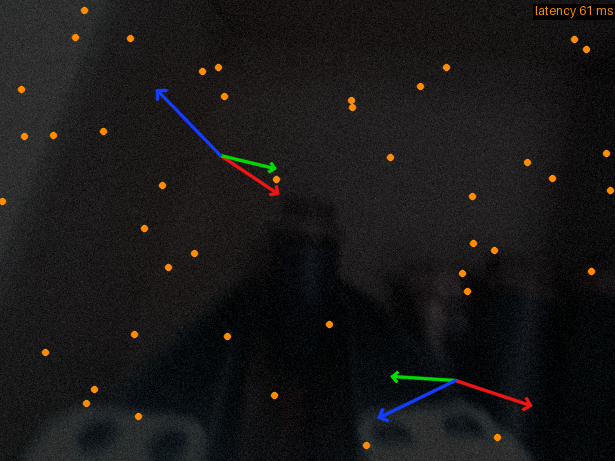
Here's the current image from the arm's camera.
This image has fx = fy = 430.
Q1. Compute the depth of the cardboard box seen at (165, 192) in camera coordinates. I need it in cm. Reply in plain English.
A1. In camera coordinates, the cardboard box seen at (165, 192) has a depth of 17.1 cm.

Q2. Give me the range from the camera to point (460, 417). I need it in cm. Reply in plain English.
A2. The camera is separated from point (460, 417) by 7.9 cm.

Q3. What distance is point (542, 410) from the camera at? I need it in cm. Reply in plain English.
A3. The range from the camera to point (542, 410) is 11.7 cm.

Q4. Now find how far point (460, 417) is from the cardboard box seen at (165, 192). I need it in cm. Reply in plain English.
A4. The Euclidean distance from the cardboard box seen at (165, 192) to point (460, 417) measures 13.5 cm.

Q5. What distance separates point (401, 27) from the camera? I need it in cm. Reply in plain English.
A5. By my estimate, point (401, 27) is 15.7 cm from the camera.

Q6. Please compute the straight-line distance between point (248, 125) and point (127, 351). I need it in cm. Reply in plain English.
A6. The real-world distance between point (248, 125) and point (127, 351) is approximately 10.1 cm.

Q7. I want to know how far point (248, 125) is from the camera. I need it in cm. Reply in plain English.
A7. Point (248, 125) appears at a camera distance of 17.8 cm.

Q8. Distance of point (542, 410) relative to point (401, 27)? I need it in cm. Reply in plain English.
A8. Point (401, 27) and point (542, 410) are 13.2 cm apart.

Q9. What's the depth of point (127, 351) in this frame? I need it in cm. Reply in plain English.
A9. Point (127, 351) lies at roughly 17.0 cm from the camera.

